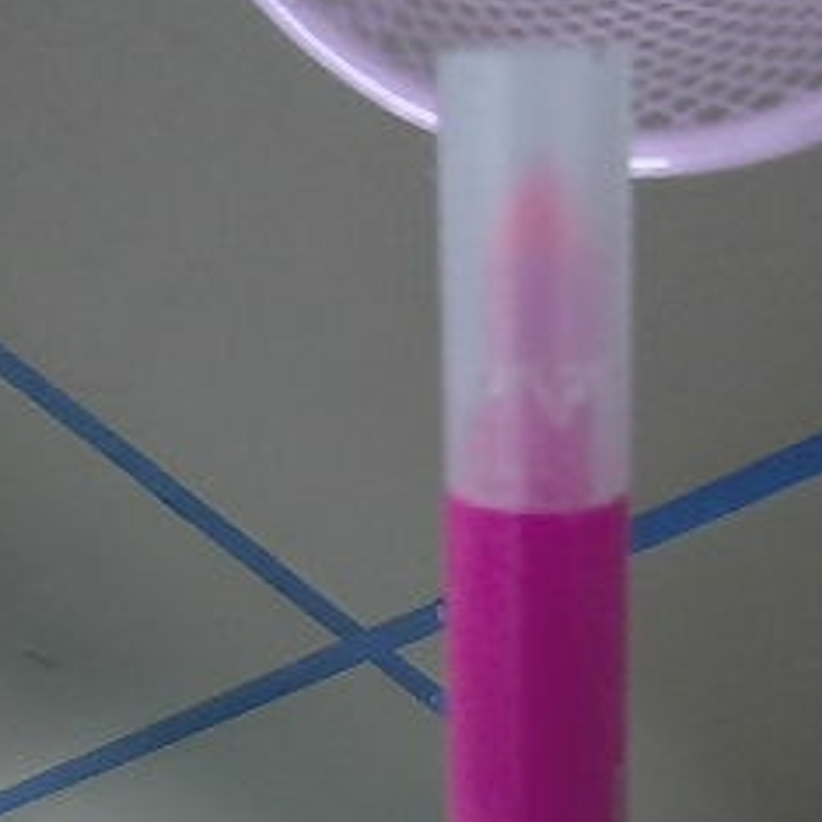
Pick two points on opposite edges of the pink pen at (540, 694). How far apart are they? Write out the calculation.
Real size ≈ 1.4 cm
Edges: (449, 694), (620, 694)
Size in the image = 620 - 449 = 171 px
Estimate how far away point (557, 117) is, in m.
0.121
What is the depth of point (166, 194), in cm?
33.2
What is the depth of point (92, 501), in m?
0.419
